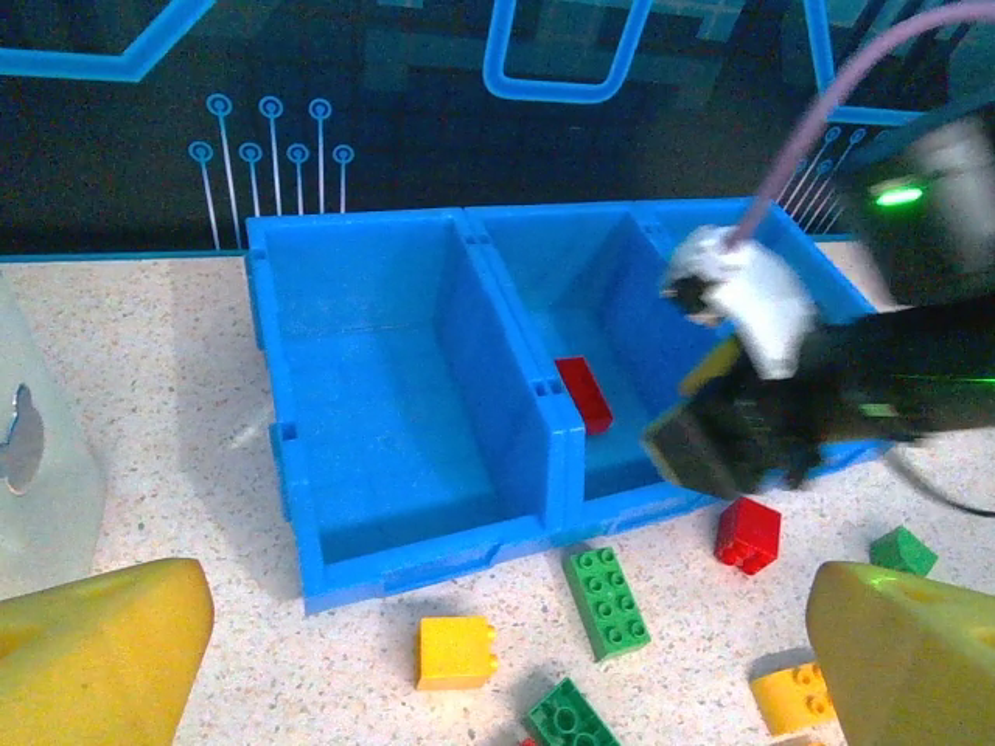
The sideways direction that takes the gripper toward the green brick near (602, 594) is right.
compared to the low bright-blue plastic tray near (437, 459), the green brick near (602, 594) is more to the right in this shot.
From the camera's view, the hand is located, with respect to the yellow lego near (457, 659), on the right.
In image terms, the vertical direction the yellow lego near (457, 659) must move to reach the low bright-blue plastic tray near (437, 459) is up.
